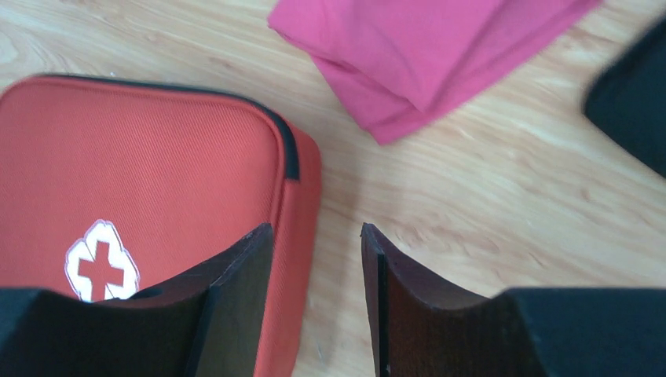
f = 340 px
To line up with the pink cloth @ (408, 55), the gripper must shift right.
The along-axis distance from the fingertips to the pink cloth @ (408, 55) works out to 16 cm.
